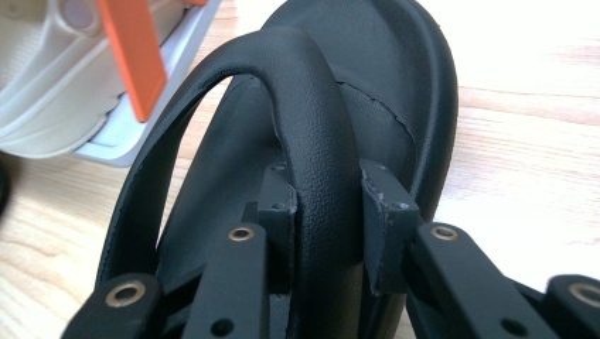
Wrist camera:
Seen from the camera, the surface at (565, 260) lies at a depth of 5.2 in.
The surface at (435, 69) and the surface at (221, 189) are 4.2 in apart.
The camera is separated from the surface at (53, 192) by 9.0 in.
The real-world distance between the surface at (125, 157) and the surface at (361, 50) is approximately 6.6 in.
